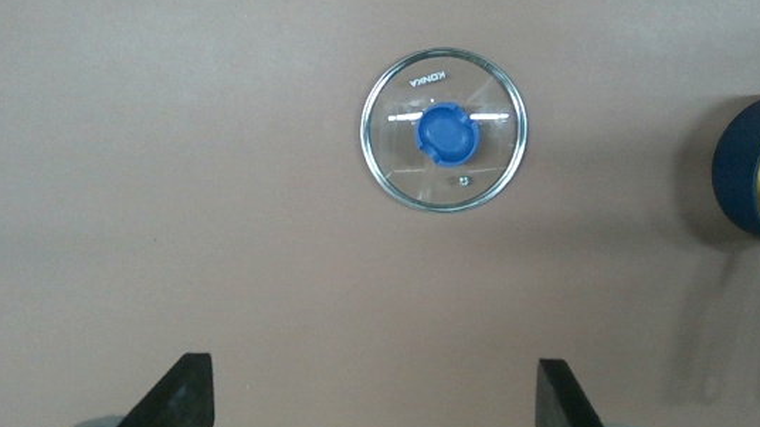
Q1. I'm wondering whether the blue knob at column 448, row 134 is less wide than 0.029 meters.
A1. Nope.

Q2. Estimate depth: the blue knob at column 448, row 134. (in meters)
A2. Approx. 0.524 meters.

